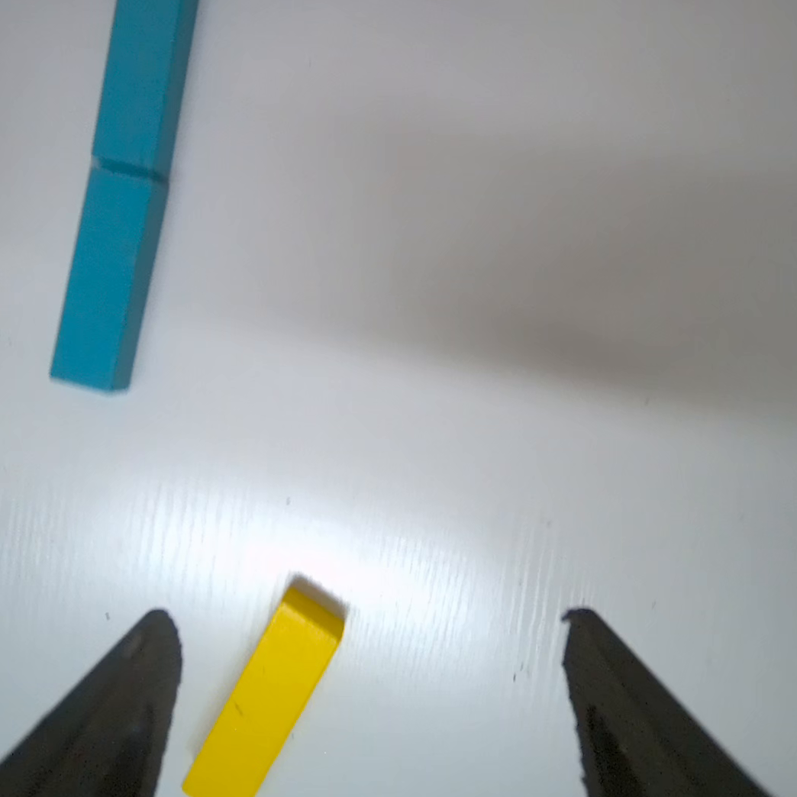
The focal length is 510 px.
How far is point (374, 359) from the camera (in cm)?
23.1
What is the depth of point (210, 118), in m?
0.24
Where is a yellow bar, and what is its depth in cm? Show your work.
Location: (299, 640)
Endpoints: (233, 689), (294, 723)
Span in the image = sqrt((294 - 233)**2 + (723 - 689)**2) = 70 px
Real span ~ 2.9 cm
Distance = focal length * real span / span in the image = 510 * 2.9 / 70 = 21.1 cm
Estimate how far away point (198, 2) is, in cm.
23.8
